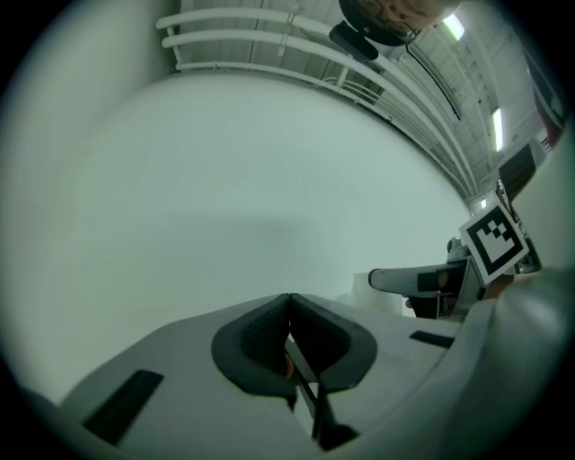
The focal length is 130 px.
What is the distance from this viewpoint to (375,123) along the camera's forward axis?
3.069ft

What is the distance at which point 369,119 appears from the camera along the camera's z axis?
3.074 feet
